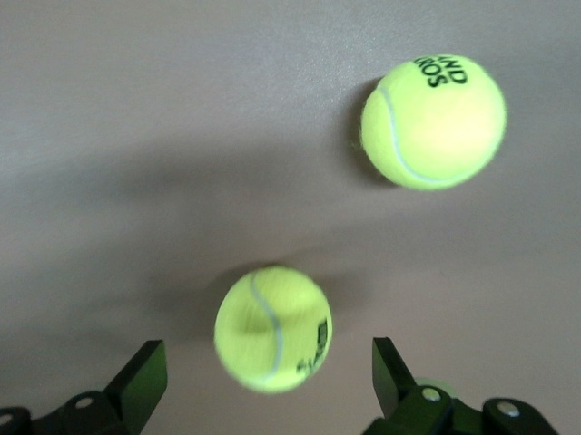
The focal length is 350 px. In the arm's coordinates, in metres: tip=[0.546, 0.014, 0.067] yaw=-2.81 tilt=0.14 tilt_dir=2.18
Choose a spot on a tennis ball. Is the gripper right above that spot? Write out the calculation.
Tennis ball: at (273, 330)
Going straight down, the gripper lands at: (269, 333)
Offset right in the image: about 0.003 m
Offset up in the image: about 0.001 m
Image right, in the arm's axes = (cos(yaw), sin(yaw)) = (cos(-2.81), sin(-2.81)) = (-0.946, -0.326)
Image up, in the arm's axes = (-sin(yaw), cos(yaw)) = (0.326, -0.946)
Move = offset right * image right + offset up * image up = 0.003 * (-0.946, -0.326) + 0.001 * (0.326, -0.946) = (-0.003, -0.002) m
Goal = tip + move = (0.546, 0.014) + (-0.003, -0.002) = (0.543, 0.012) m
Distance to move = sqrt((-0.003)^2 + (-0.002)^2) = 0.004 m
Lined up (within 0.02 m)? 0.004 < 0.02, so yes
